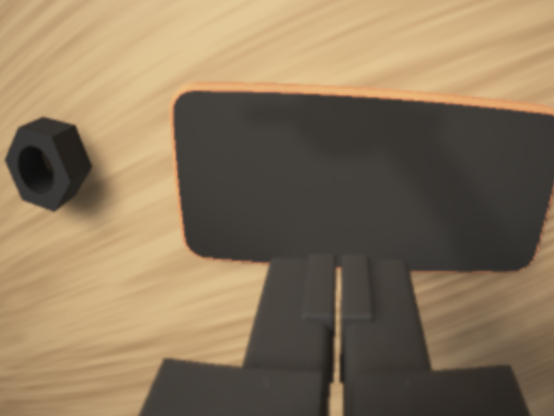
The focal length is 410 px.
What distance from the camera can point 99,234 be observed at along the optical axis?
17.5cm

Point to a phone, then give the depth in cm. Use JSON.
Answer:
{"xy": [363, 174], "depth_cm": 13.5}

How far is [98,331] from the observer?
20.6 centimetres

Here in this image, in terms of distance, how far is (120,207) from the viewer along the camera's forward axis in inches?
6.58

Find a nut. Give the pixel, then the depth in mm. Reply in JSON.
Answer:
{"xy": [34, 167], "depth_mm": 158}

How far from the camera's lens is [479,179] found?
129mm

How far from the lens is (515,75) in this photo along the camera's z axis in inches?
4.68

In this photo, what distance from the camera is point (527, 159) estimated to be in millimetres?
123
